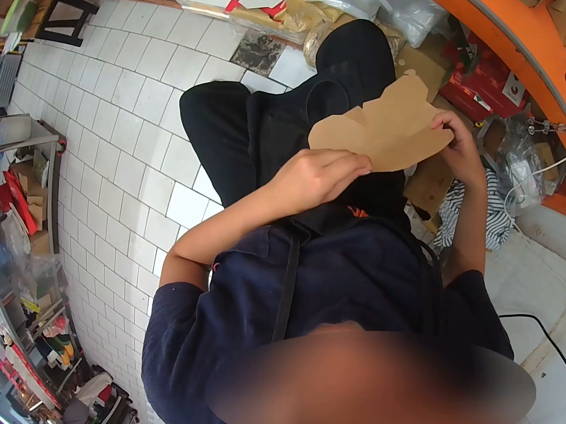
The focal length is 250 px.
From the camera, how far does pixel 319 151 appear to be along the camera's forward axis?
0.861 feet

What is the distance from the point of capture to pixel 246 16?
66.3 centimetres

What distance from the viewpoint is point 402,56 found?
2.054 ft

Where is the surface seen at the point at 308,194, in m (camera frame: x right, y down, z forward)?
(0.027, -0.018, 0.263)

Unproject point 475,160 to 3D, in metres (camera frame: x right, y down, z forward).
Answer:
(0.267, -0.073, 0.266)

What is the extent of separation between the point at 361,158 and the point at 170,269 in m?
0.307

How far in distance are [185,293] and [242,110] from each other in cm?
45.1

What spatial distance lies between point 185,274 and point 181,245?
59 mm

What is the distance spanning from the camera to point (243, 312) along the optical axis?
220mm

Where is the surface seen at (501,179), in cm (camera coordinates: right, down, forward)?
(73.5, -11.1, 59.3)

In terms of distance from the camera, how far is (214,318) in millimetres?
220

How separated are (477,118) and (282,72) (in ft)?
2.628

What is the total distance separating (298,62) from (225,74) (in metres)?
0.326

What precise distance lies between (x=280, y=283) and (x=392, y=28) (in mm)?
802

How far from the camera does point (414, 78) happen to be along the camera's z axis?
1.063 feet

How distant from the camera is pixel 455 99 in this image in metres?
0.617

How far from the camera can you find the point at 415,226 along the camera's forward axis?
3.582 ft

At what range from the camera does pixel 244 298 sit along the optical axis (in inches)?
9.16
